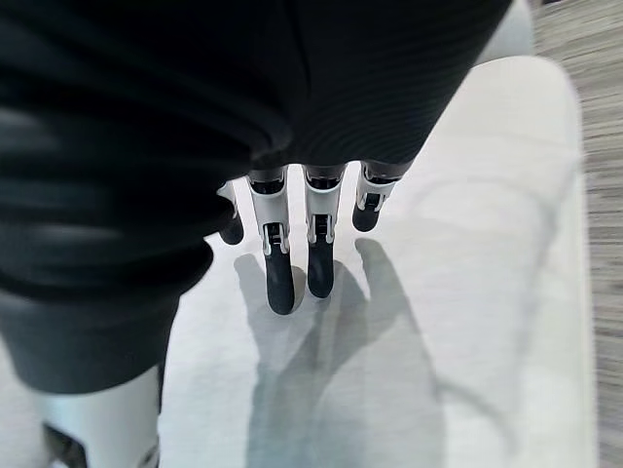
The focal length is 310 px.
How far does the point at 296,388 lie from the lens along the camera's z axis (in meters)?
0.15

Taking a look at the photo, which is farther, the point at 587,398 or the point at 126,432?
the point at 587,398

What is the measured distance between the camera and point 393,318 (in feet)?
0.48

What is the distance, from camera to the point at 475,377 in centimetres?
12.5

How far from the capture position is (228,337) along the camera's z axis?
0.577 ft

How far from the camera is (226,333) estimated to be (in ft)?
0.58

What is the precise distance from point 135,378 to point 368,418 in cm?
9.8

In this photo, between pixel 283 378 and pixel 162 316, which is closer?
pixel 162 316

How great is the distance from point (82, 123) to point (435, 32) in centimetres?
5.7

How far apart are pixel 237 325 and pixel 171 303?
0.12 meters

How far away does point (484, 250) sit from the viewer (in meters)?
0.15

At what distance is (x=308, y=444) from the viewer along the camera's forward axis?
0.13m

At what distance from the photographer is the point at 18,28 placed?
0.120 ft

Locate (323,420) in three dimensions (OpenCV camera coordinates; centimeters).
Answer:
(1.2, 7.5, 13.5)

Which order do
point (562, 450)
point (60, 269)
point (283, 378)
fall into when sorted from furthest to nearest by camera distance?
1. point (283, 378)
2. point (562, 450)
3. point (60, 269)

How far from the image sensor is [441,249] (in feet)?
0.52

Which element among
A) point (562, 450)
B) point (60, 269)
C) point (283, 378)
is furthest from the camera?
point (283, 378)

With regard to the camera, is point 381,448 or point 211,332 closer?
point 381,448

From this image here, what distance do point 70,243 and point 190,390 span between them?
0.481 feet

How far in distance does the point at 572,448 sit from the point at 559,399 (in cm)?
1.8

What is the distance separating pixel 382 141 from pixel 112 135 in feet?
0.22

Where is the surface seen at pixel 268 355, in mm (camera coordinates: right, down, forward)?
(-15, 56, 162)

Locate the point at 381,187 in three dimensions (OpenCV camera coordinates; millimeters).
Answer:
(37, -27, 135)
